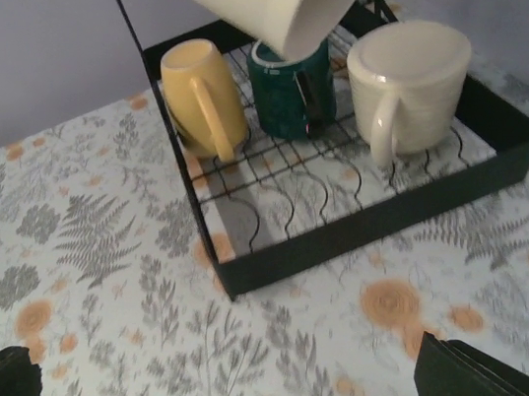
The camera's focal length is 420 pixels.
Which of the gripper's sides, left or right, faces away from the teal mug at column 292, row 84 from the wrist camera's view? -> left
To reach the cream mug at column 408, row 59 starting at the beige mug at column 199, row 84, which would be the wrong way to move in the image, right or left? -> left
To set a cup at the far left of the pair in the image, next to which object should it go, the beige mug at column 199, row 84 or the cream mug at column 408, row 59? -> the beige mug
